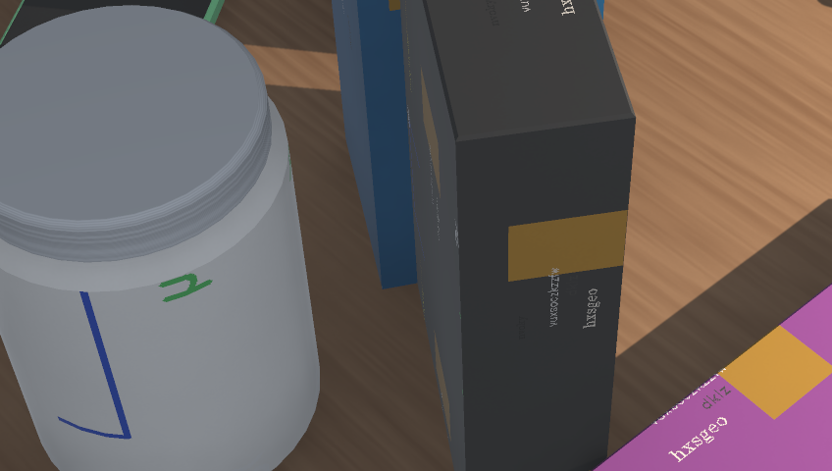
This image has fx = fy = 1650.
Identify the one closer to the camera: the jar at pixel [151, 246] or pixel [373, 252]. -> jar at pixel [151, 246]
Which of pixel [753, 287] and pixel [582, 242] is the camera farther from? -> pixel [753, 287]
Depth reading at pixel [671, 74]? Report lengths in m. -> 0.590
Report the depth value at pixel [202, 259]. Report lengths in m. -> 0.401
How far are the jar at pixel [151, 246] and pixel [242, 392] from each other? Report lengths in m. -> 0.067
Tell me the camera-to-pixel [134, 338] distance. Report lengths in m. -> 0.411
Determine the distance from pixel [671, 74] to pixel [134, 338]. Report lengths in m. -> 0.255
